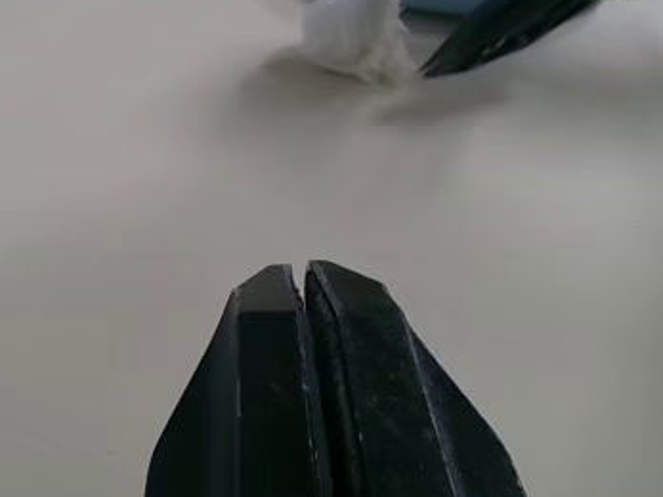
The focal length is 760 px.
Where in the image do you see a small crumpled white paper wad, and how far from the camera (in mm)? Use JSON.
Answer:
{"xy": [354, 29], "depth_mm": 323}

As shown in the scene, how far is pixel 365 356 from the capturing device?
0.239 ft

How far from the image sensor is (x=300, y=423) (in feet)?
0.217

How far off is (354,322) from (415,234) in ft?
0.581

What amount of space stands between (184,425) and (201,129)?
238mm

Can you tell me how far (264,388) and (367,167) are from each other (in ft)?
0.710

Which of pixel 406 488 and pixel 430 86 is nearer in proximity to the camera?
pixel 406 488

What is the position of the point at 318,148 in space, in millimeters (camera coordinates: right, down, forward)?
(-5, -39, 289)

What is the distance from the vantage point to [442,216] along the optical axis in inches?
10.26

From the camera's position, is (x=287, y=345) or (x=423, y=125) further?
(x=423, y=125)

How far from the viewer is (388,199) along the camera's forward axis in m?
0.266

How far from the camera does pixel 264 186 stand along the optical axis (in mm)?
267

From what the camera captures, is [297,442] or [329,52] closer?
[297,442]

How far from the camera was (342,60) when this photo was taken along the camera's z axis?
33.2 cm

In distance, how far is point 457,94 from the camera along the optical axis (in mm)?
324

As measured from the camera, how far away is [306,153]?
0.285 meters

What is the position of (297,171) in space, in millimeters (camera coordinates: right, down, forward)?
(-13, -29, 276)
